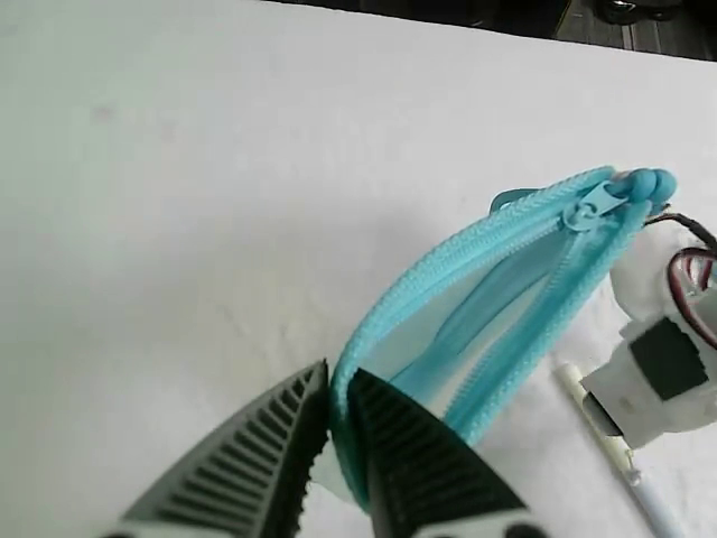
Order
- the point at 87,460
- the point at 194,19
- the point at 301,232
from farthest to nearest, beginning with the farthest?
1. the point at 194,19
2. the point at 301,232
3. the point at 87,460

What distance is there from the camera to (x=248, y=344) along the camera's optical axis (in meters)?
0.337

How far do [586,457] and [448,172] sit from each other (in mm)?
219

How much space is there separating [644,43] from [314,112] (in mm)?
1245

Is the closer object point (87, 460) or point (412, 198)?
point (87, 460)

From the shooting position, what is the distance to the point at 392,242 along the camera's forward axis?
368mm

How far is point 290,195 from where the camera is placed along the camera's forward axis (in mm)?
381

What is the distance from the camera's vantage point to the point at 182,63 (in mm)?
428

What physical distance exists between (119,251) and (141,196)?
4.6cm

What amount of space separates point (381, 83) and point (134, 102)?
201 millimetres

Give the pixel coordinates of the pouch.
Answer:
(493, 281)

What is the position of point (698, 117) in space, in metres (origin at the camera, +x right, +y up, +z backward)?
(0.278, 0.126, -0.414)

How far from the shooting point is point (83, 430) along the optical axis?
1.035 ft

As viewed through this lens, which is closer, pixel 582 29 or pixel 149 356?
pixel 149 356

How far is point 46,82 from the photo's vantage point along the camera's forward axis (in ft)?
1.374

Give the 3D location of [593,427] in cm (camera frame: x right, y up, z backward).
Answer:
(14.8, -9.8, -32.1)

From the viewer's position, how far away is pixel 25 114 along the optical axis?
406 mm

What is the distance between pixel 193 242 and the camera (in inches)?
14.38
